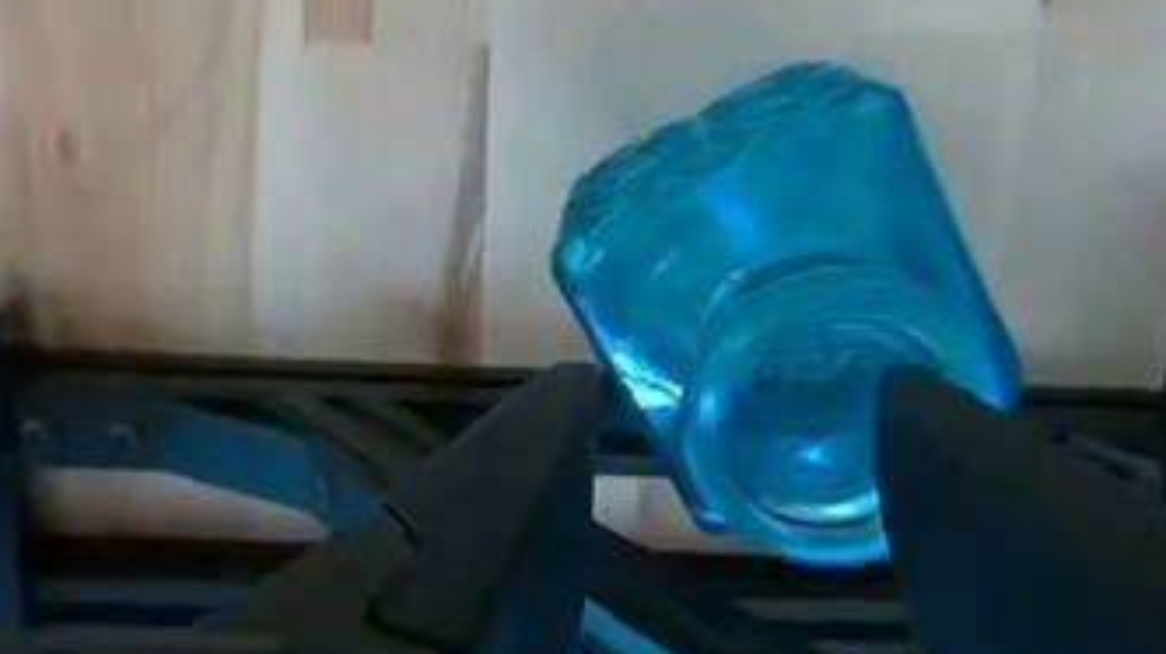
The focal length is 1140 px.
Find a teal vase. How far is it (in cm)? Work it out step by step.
Pixel: (768, 323)
Opposite edges: (635, 413), (964, 243)
Apparent size = sqrt((964 - 635)**2 + (413 - 243)**2) = 370 px
Real size ~ 5.7 cm
Distance from the camera = focal length * real size / apparent size = 1140 * 5.7 / 370 = 17.6 cm
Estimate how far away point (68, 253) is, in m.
0.28
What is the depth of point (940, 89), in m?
0.28
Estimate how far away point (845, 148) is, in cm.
17.7
